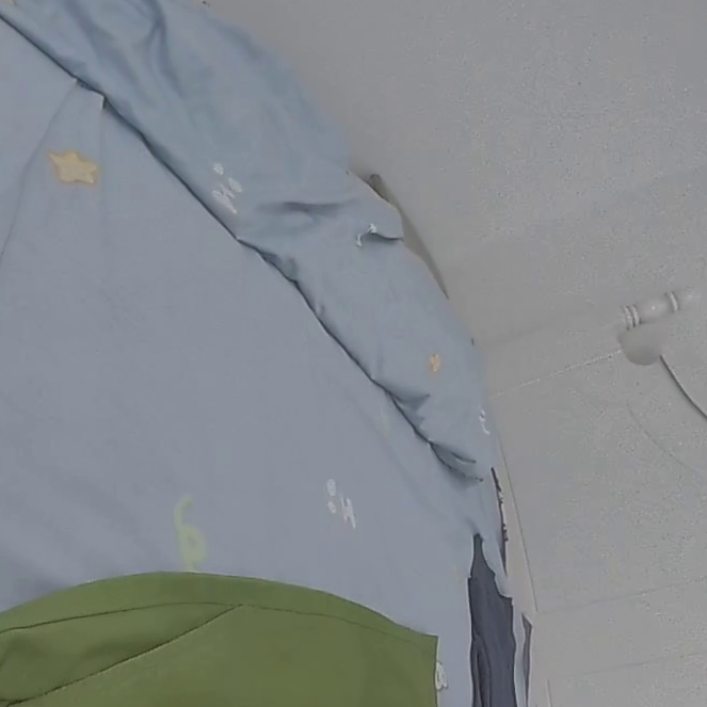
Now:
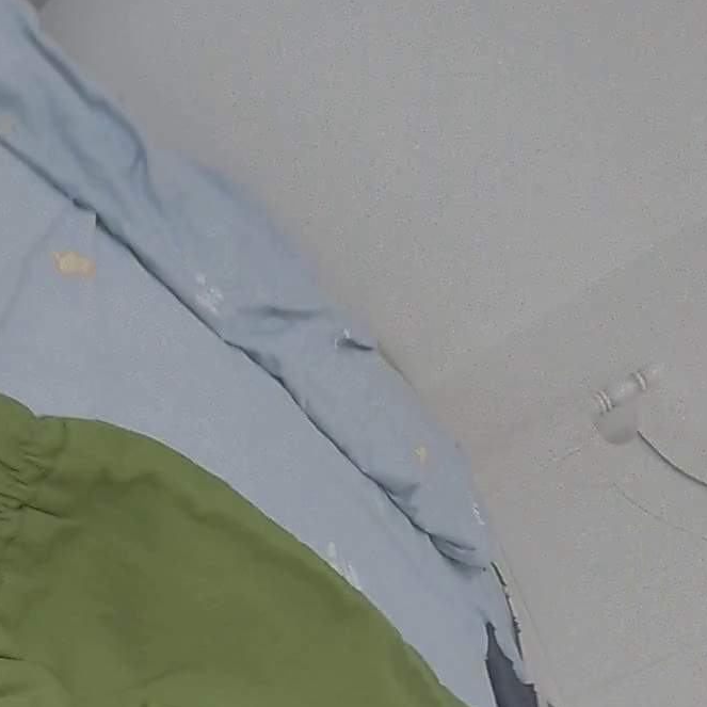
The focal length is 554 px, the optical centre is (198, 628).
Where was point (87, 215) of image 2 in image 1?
[93, 98]
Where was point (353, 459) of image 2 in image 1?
[363, 367]
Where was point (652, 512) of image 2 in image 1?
[658, 443]
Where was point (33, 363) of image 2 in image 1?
[31, 320]
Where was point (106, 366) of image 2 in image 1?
[110, 306]
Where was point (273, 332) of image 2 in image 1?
[294, 230]
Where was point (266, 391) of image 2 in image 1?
[279, 300]
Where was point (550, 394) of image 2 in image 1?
[577, 296]
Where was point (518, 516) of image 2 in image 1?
[523, 420]
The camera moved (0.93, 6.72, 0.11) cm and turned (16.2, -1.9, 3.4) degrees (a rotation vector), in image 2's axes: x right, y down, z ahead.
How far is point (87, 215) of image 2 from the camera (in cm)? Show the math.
In image 1: (93, 98)
Lens distortion: too large to triangulate
Estimated depth ≈ 39.2 cm
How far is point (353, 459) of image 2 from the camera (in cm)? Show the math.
In image 1: (363, 367)
Lens distortion: too large to triangulate
Estimated depth ≈ 63.0 cm
